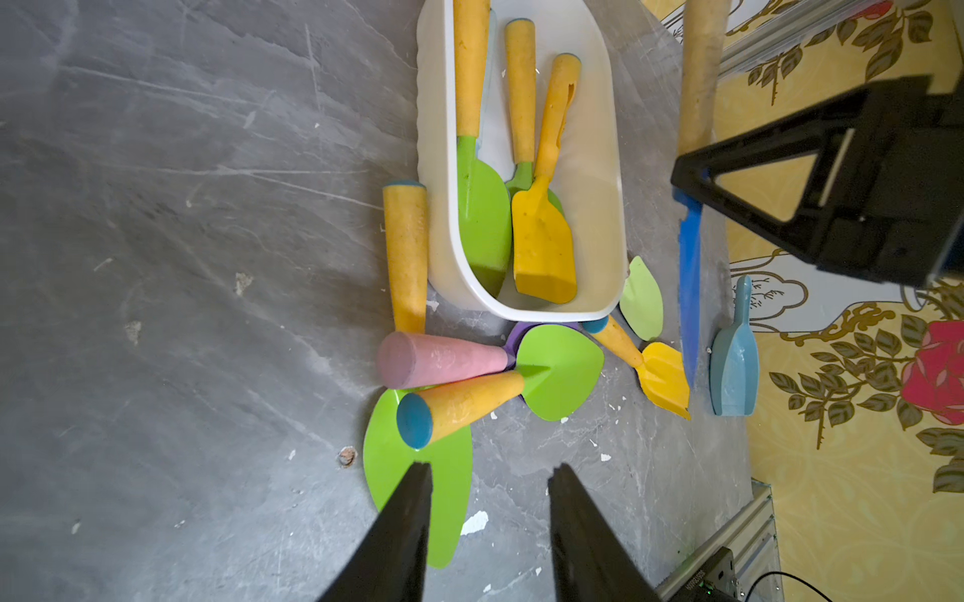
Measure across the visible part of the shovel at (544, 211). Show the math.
True size ≈ 17.0 cm
Edges: (543, 298), (547, 91)
Size in the image = √((547 − 543)² + (298 − 91)²) = 207 px
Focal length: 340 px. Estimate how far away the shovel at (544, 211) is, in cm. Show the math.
Distance = focal length × true size ÷ size in the image = 340 × 17.0 ÷ 207 = 27.9 cm
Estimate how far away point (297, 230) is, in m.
0.188
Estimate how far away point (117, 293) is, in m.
0.144
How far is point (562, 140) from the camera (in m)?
0.313
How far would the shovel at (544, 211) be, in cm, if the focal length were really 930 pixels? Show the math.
Distance = focal length × true size ÷ size in the image = 930 × 17.0 ÷ 207 = 76.4 cm
